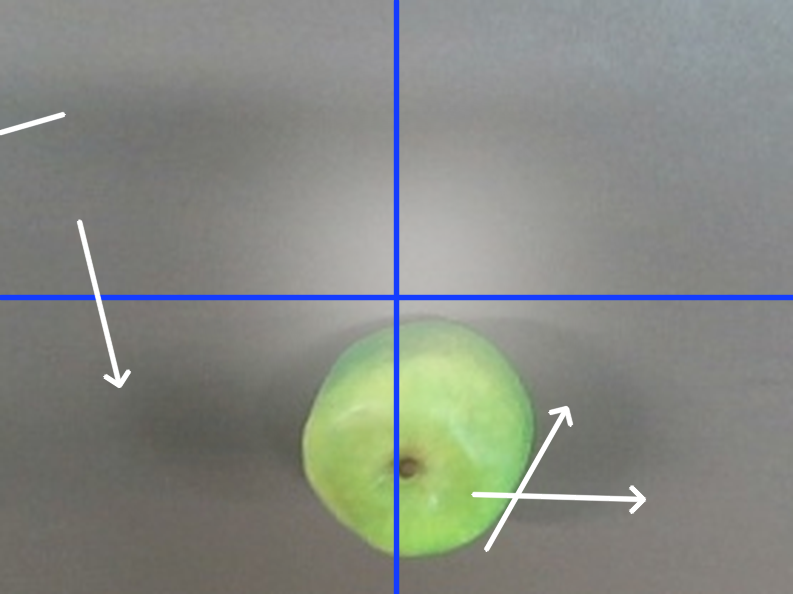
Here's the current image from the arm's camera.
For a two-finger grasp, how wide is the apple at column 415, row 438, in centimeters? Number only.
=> 7.5
